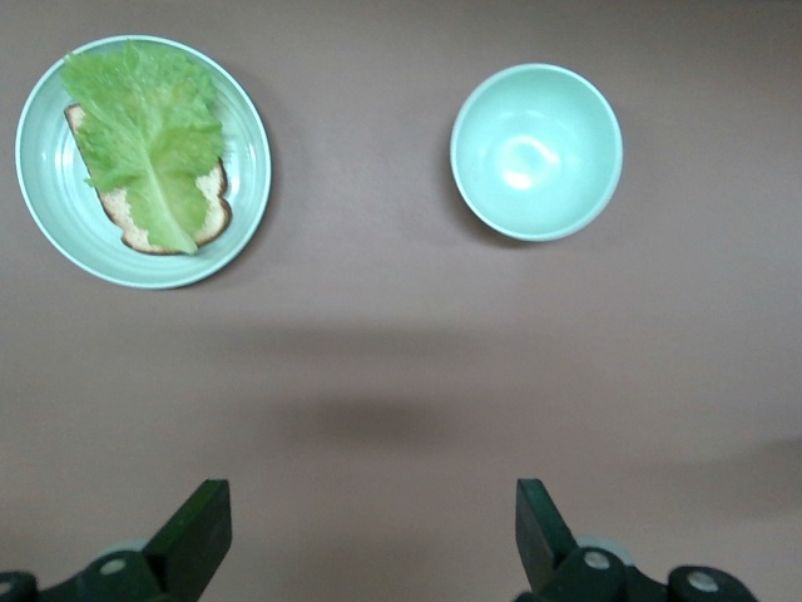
gripper aperture needed for the lettuce leaf? Roughly is fine. -> 0.11 meters
How long is the lettuce leaf physically? Roughly is fine. -> 0.17 meters
What is the depth value of the lettuce leaf? Roughly is fine. -> 0.38 meters
